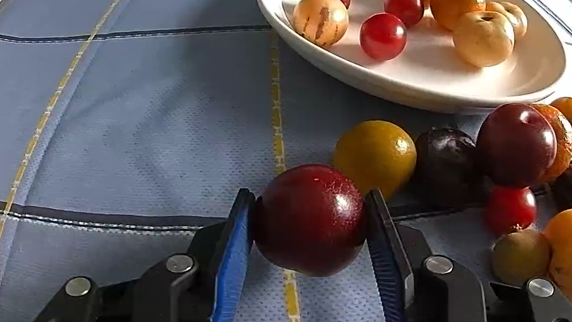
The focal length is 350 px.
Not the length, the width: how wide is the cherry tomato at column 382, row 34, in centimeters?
approximately 3 cm
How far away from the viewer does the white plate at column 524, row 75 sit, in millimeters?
approximately 232 mm
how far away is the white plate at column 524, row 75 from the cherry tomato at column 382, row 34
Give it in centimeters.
approximately 12 cm
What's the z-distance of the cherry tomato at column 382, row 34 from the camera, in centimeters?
approximately 22 cm
